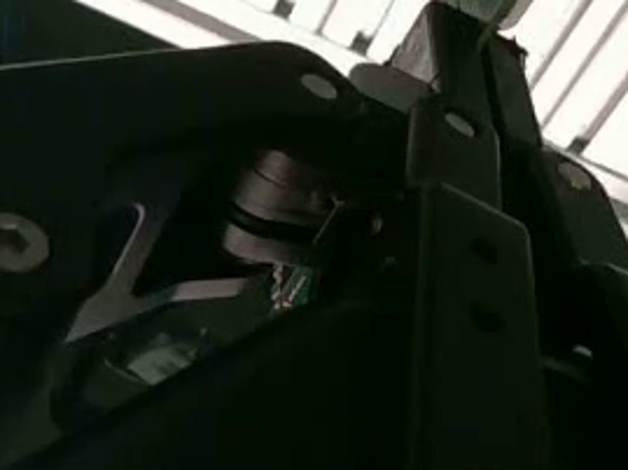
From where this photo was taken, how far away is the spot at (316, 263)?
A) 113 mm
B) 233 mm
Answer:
A
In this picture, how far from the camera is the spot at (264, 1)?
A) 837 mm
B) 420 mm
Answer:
B
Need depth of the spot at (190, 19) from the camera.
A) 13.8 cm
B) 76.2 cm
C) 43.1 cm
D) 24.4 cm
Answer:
C
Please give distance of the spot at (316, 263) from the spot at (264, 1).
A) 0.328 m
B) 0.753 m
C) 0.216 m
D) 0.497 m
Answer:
A
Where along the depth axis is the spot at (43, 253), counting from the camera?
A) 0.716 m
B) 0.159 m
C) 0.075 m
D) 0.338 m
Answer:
C
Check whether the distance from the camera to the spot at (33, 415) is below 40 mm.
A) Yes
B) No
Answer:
B
